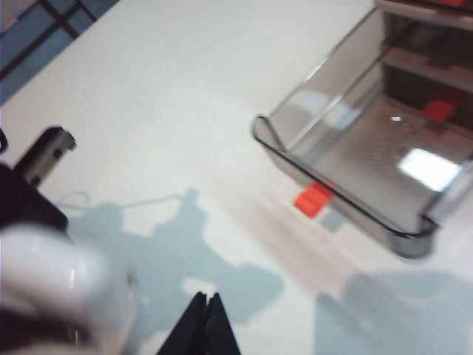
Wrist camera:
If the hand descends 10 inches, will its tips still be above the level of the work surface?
No.
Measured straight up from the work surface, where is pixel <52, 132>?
Approx. 6.4 inches.
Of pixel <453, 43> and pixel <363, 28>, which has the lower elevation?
Pixel <453, 43>.
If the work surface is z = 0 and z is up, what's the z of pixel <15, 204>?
Approx. 6.9 inches.
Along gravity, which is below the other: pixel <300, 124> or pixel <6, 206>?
Pixel <300, 124>.
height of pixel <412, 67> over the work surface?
Approx. 2.2 inches.
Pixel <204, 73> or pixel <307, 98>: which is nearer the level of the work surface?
Pixel <204, 73>.
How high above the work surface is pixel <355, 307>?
Approx. 0.0 inches.
